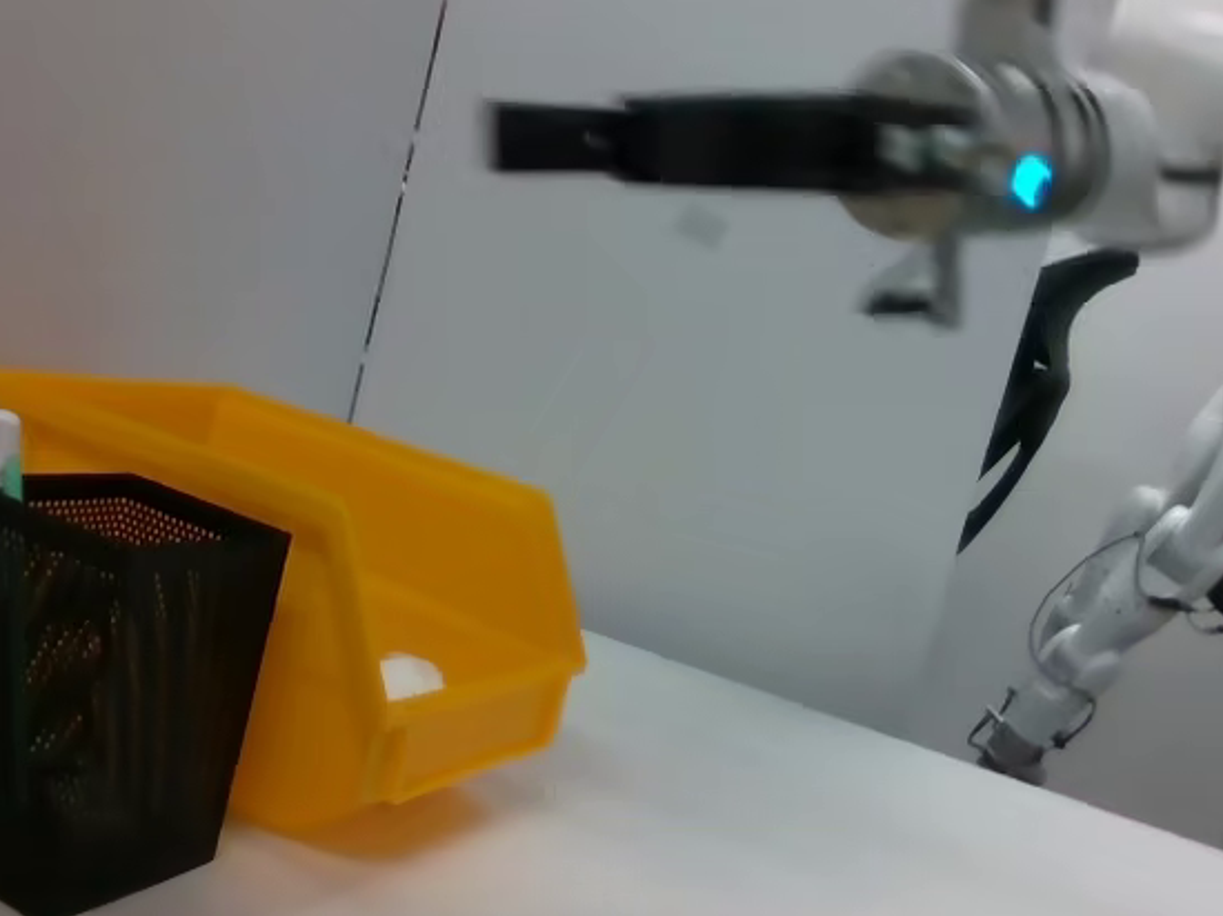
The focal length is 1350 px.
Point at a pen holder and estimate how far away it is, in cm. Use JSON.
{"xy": [101, 610], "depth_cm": 36.5}
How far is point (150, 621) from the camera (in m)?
0.374
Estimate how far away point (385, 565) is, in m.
0.572
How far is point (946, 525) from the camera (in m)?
0.821
